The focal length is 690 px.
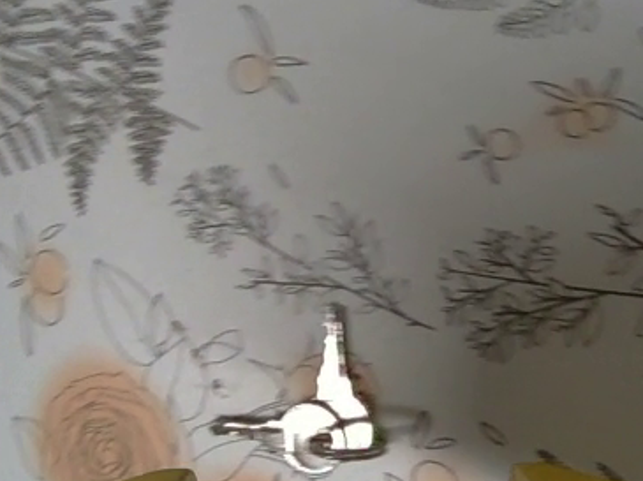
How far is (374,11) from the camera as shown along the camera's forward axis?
5.05 inches

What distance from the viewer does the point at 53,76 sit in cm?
15.6

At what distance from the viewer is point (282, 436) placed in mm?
140

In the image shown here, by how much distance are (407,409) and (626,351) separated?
0.134 ft

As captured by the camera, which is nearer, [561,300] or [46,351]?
[561,300]

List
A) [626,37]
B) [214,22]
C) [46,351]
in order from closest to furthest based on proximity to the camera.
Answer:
[626,37]
[214,22]
[46,351]

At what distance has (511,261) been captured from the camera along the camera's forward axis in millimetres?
122

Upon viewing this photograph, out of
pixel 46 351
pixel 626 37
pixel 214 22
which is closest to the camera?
pixel 626 37

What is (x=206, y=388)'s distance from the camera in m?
0.15

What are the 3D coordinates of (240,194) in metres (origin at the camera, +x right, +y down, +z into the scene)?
(-0.016, -0.009, 0.141)

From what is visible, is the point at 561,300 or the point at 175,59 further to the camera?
the point at 175,59

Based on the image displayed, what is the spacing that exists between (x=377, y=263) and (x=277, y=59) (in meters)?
0.04

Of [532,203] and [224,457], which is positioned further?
[224,457]

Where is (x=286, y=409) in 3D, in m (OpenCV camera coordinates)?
(-0.007, 0.034, 0.140)

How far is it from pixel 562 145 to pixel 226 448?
9.0 centimetres

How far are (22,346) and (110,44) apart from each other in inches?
2.88

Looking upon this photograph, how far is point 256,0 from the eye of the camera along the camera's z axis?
13.7 cm

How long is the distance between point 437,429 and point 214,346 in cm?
4.9

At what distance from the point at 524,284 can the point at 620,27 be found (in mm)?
47

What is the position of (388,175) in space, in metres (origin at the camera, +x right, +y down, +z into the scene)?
(0.013, -0.012, 0.129)

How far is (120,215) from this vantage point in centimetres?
15.2

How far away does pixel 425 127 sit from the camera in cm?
12.6

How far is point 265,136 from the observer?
13.8 centimetres
